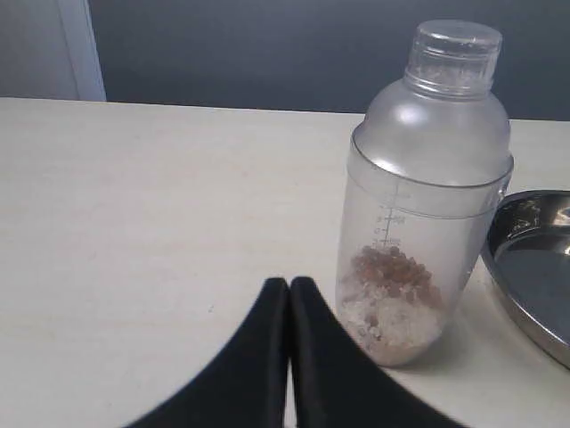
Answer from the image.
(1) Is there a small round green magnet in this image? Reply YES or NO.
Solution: NO
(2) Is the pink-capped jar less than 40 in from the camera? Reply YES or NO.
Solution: I can't answer that: there isn't a pink-capped jar in the photo.
